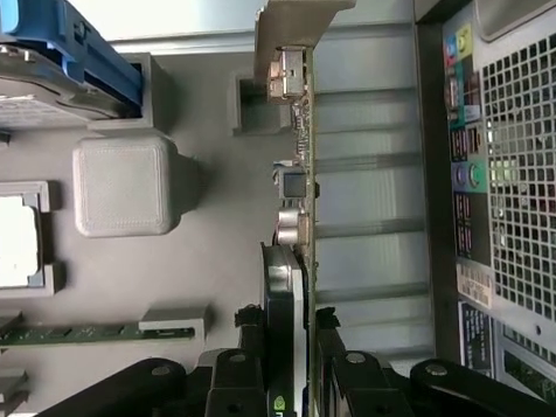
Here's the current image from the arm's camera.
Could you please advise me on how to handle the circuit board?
Please hold it gently by its edges, and avoid bending it or touching its components and contacts.
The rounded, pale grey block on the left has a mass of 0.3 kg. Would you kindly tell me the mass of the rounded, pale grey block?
It is 0.3 kg.
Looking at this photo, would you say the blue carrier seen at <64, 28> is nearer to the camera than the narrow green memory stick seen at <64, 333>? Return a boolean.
True
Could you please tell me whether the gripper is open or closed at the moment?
The gripper is closed around the item between its fingers.
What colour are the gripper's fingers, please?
The gripper's fingers are black.
